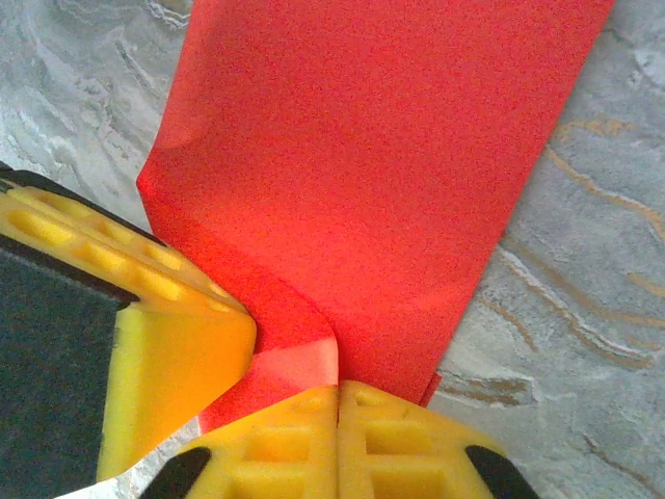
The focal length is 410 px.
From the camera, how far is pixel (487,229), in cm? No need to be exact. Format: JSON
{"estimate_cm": 8}
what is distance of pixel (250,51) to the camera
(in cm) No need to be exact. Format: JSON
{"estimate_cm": 10}
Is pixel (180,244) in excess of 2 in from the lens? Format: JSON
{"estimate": true}
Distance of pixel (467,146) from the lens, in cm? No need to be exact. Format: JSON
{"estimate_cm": 8}
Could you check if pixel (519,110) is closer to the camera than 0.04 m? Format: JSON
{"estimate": false}
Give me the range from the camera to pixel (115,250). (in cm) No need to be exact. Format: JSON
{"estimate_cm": 9}
